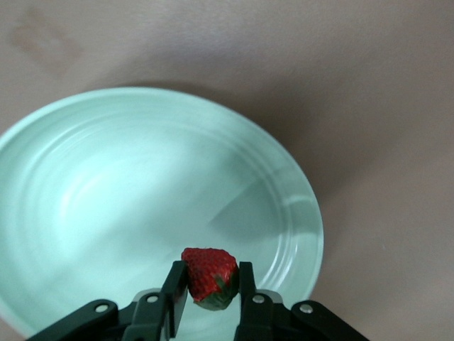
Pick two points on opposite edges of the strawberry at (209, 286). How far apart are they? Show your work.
Physical span ≈ 3.1 cm
Edges: (209, 248), (209, 310)
Apparent span = 310 - 248 = 62 px
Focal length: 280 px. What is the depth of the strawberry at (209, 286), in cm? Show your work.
Depth = focal length × physical span / apparent span = 280 × 3.1 / 62 = 14.0 cm
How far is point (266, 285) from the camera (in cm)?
19.0
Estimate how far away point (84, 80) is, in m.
0.144
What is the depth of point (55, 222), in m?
0.169
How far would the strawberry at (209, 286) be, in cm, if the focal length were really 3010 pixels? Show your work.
Depth = focal length × physical span / apparent span = 3010 × 3.1 / 62 = 150.5 cm
